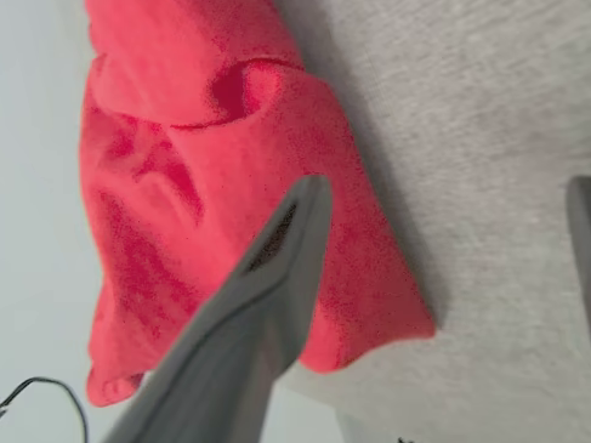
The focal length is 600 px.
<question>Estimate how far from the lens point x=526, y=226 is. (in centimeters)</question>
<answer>12.6 cm</answer>
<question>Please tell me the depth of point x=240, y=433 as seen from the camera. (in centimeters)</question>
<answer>7.6 cm</answer>
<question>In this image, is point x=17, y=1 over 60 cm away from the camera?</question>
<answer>Yes</answer>
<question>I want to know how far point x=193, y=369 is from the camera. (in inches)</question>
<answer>3.0 in</answer>
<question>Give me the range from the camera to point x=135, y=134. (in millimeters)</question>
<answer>225 mm</answer>
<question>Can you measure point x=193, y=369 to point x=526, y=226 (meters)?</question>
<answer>0.081 m</answer>
